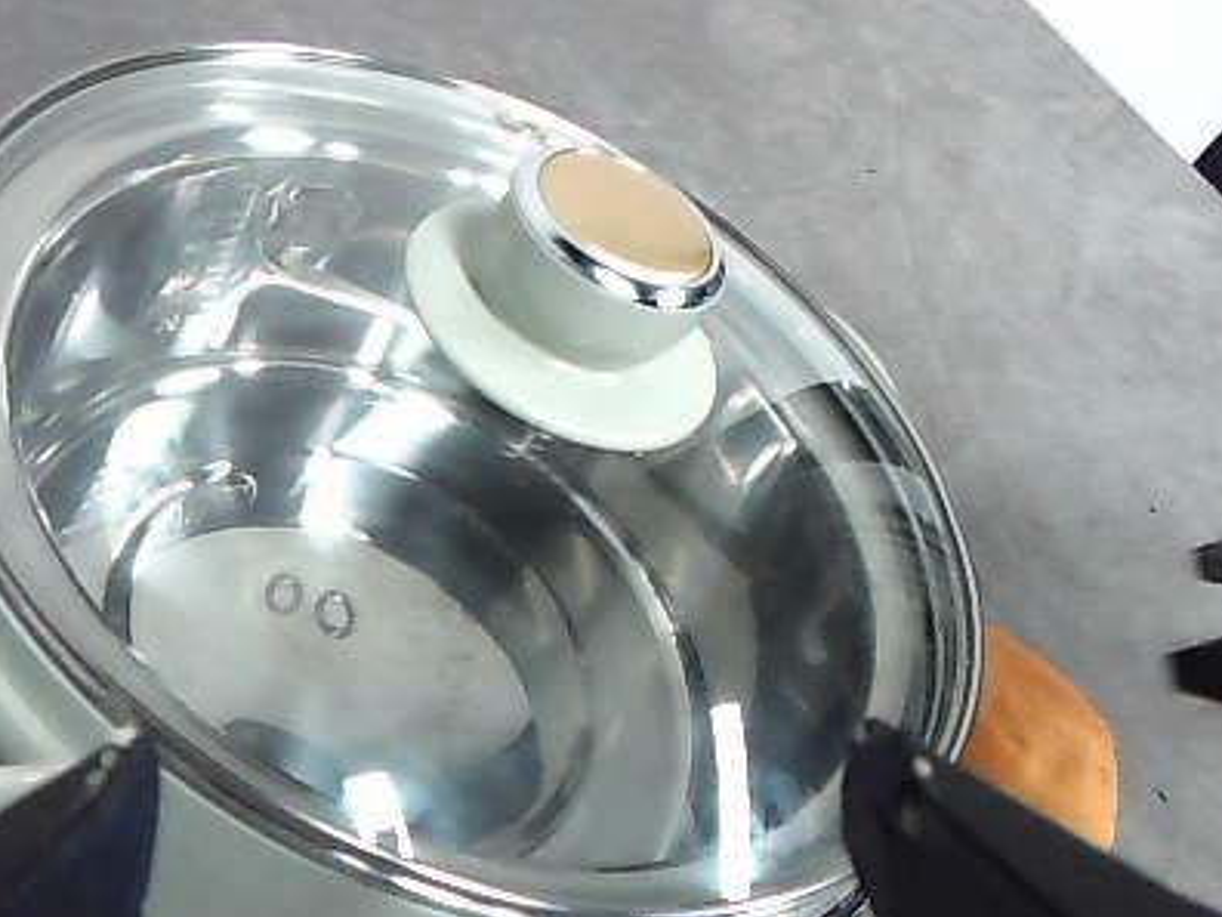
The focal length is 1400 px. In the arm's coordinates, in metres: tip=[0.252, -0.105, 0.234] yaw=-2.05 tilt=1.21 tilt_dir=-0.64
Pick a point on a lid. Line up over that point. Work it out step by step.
Lid: pixel (402, 455)
Going straight down, the gripper lands: below the picture
Error right in the picture ≈ 0.031 m
Error up in the picture ≈ 0.218 m
Picture right, in the arm's axes = (cos(yaw), sin(yaw)) = (cos(-2.05), sin(-2.05)) = (-0.461, -0.887)
Picture up, in the arm's axes = (-sin(yaw), cos(yaw)) = (0.887, -0.461)
Move = error right * picture right + error up * picture up = 0.031 * (-0.461, -0.887) + 0.218 * (0.887, -0.461) = (0.179, -0.128) m
Goal = tip + move = (0.252, -0.105) + (0.179, -0.128) = (0.431, -0.233) m
Distance to move = sqrt(0.179^2 + (-0.128)^2) = 0.220 m
Lined up already (within 0.02 m)? 0.220 >= 0.02, so no
